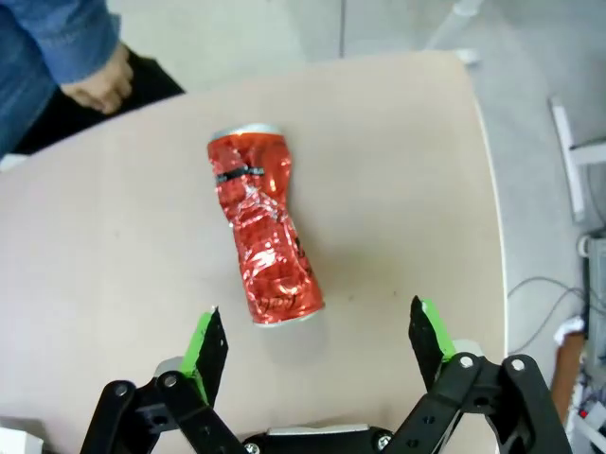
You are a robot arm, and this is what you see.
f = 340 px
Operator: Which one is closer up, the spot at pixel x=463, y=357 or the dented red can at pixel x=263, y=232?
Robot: Pretty sure it's the spot at pixel x=463, y=357.
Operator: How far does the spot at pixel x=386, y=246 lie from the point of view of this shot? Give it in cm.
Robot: Approximately 24.8 cm.
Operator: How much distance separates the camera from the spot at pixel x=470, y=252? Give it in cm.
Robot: It's roughly 24.6 cm from the lens.
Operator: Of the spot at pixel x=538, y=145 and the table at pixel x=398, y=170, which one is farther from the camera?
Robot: the spot at pixel x=538, y=145
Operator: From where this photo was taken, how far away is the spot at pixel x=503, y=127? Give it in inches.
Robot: The depth is 41.8 in.
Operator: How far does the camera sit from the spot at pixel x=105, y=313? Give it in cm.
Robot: Approximately 26.2 cm.
